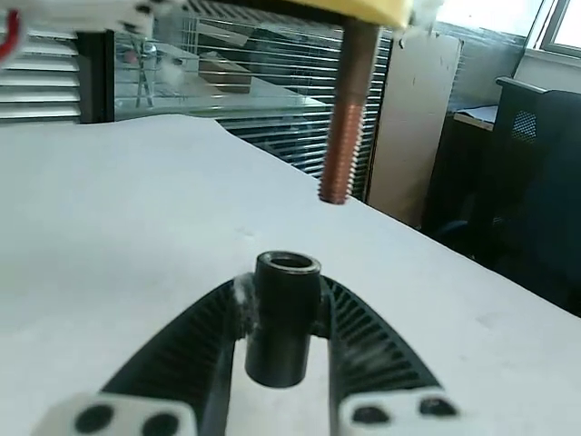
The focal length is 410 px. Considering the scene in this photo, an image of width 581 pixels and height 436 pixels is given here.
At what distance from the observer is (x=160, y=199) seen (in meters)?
0.428

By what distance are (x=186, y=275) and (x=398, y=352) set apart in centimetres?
26.4

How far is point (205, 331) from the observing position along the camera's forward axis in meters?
0.104

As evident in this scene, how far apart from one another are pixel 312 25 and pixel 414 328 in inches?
11.19

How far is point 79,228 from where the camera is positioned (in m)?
0.356

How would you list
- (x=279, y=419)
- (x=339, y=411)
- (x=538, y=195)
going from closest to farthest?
1. (x=339, y=411)
2. (x=279, y=419)
3. (x=538, y=195)

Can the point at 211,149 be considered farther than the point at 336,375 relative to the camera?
Yes

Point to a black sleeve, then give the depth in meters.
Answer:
[286,313], 0.121 meters

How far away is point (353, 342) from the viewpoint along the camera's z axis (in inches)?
3.88

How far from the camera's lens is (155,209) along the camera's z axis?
40.9 cm

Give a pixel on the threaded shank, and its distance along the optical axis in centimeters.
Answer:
(344, 136), 11.3 centimeters

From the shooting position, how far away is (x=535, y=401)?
0.302 meters

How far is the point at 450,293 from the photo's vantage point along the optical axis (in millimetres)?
400

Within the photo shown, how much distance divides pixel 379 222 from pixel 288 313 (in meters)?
0.397

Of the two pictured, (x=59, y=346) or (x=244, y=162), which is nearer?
(x=59, y=346)

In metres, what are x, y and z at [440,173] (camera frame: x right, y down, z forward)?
(0.716, -0.222, 2.061)

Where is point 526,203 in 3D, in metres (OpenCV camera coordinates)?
(0.296, -0.018, 0.532)

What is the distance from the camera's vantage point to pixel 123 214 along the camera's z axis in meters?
0.389

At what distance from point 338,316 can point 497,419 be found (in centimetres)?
23.7
